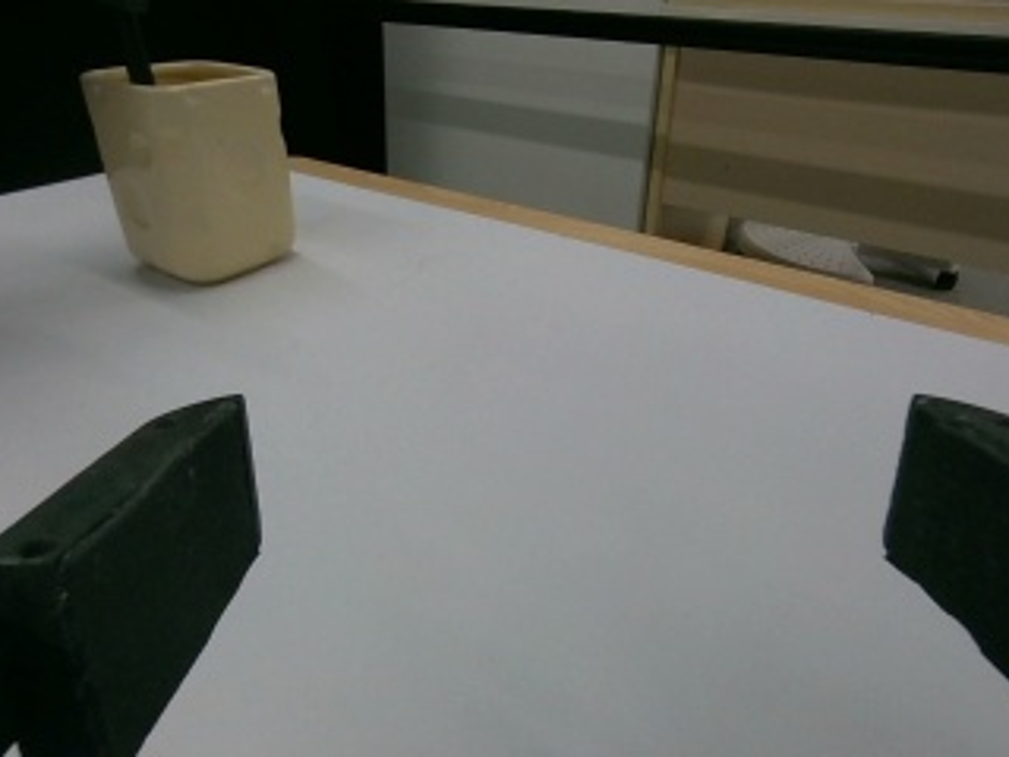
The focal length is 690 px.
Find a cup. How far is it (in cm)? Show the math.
Position in the image: (187, 134)
Endpoints: (113, 182), (284, 156)
Size in pixels = sqrt((284 - 113)**2 + (182 - 156)**2) = 173 px
Real size ~ 9.5 cm
Depth = focal length * real size / size in pixels = 690 * 9.5 / 173 = 37.9 cm
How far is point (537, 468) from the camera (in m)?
0.260
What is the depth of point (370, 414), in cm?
28.8
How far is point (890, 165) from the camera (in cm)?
126.2
